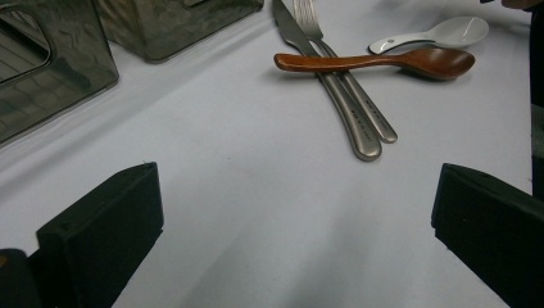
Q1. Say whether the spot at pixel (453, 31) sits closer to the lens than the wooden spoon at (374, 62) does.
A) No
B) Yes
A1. A)

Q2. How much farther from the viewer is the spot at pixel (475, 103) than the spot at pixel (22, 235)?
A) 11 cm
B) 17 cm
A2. A)

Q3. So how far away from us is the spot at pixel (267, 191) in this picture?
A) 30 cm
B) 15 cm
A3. B)

